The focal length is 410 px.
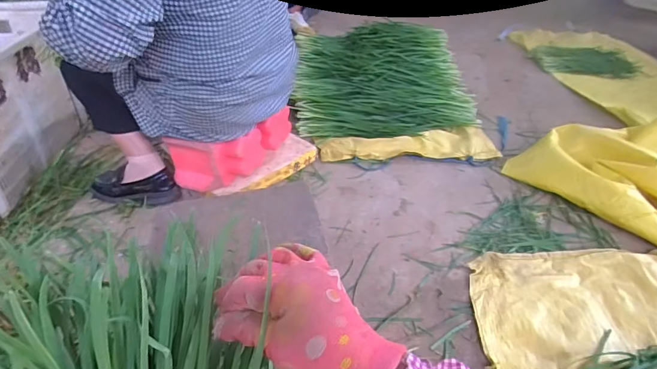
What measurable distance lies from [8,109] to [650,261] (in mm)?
1566

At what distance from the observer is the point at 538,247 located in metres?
0.996

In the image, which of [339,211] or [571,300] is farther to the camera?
[339,211]

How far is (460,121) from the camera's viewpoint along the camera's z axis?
1.415m

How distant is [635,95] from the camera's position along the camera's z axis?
5.134 feet

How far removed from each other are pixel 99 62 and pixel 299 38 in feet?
3.847

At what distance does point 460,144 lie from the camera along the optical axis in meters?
1.306

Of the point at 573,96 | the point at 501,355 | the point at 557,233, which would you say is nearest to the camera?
the point at 501,355

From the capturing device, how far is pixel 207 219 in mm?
766

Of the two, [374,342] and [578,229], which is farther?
[578,229]

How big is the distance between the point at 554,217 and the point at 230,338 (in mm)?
1006

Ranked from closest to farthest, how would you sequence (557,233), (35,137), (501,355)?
1. (501,355)
2. (557,233)
3. (35,137)

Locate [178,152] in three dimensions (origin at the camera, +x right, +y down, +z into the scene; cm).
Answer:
(-38.2, -8.2, 105.2)

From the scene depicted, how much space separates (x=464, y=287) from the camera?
891mm

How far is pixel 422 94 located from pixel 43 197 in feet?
3.821

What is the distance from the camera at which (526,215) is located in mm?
1059

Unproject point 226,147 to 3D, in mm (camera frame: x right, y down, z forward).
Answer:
(-254, -93, 1027)

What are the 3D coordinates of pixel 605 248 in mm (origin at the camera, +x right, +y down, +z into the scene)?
(648, 151, 966)

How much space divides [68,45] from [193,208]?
0.332 m

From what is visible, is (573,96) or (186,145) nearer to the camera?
(186,145)

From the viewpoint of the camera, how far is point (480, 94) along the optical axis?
1568 mm

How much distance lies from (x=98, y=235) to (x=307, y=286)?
0.948 m

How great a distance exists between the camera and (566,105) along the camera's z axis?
1.577m
